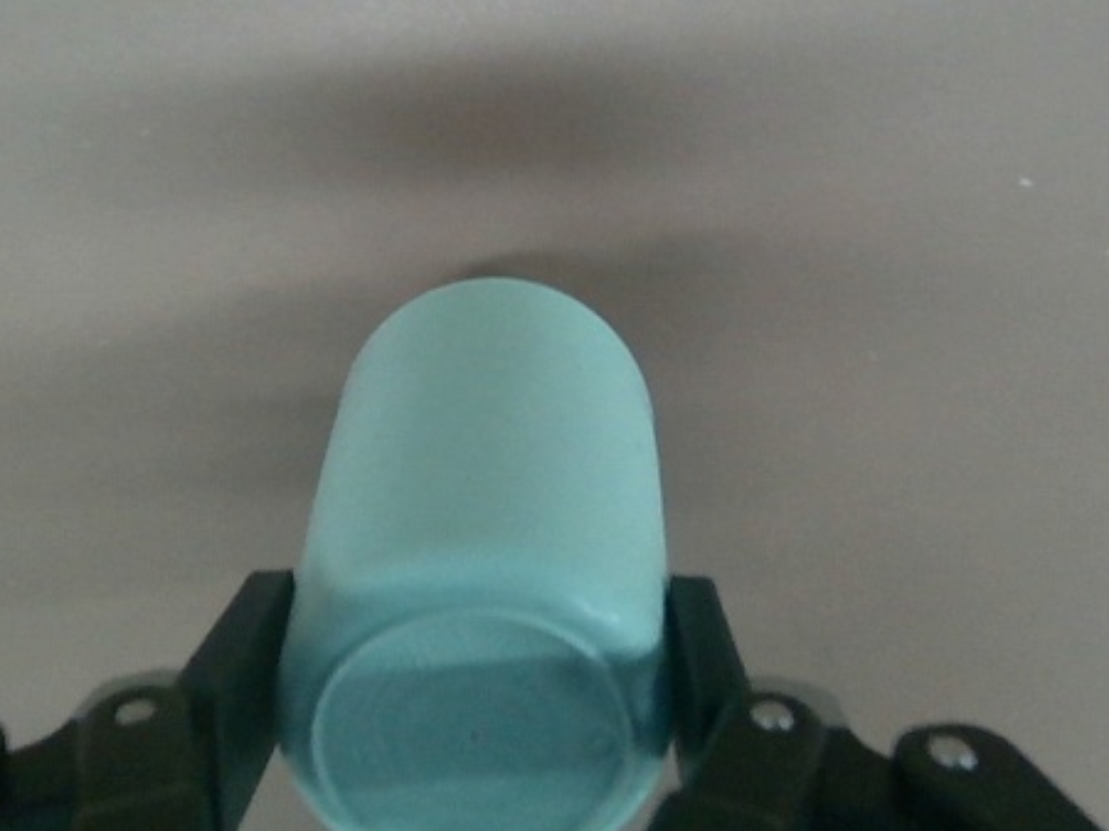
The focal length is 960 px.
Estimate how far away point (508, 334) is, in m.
0.190
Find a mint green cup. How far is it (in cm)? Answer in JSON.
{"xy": [471, 684], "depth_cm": 13.1}
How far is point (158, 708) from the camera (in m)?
0.114
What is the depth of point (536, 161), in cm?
23.6
